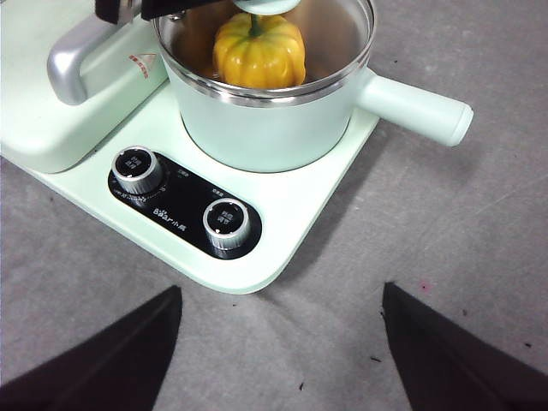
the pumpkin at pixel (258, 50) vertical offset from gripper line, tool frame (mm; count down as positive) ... -75
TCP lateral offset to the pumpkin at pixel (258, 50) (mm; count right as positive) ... -19
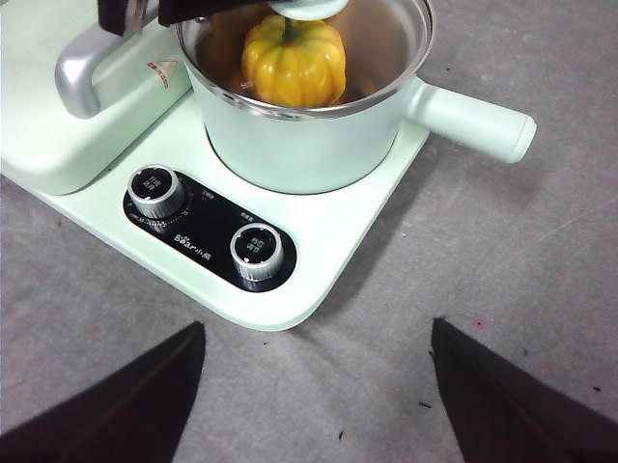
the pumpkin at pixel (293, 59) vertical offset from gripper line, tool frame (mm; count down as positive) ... -73
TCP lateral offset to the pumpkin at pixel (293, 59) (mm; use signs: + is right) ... -17
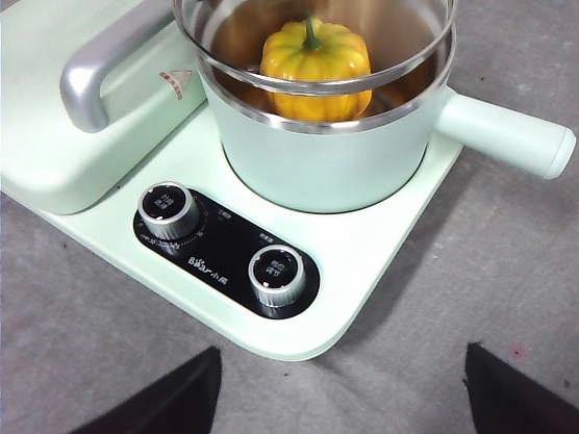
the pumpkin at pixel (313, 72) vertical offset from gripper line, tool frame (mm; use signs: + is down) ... -68
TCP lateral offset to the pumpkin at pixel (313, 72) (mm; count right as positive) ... -19
